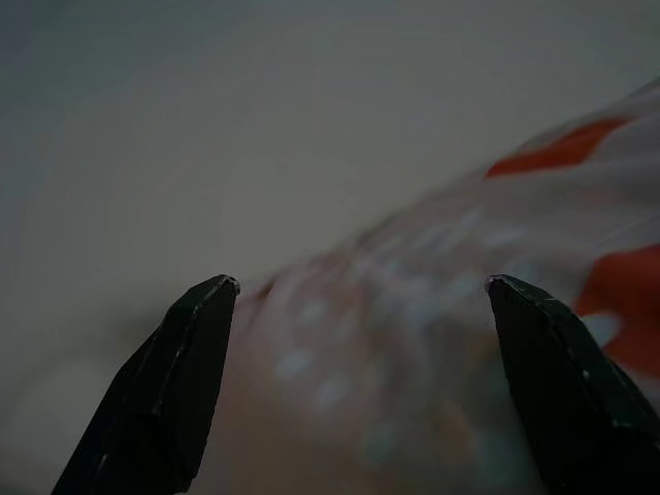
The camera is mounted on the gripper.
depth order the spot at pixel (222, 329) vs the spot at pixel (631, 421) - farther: The spot at pixel (222, 329).
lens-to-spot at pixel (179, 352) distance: 0.076 meters.
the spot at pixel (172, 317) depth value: 0.083 meters.
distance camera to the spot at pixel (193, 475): 0.081 meters.
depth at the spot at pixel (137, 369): 0.073 meters.
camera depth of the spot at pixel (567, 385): 0.075 meters.
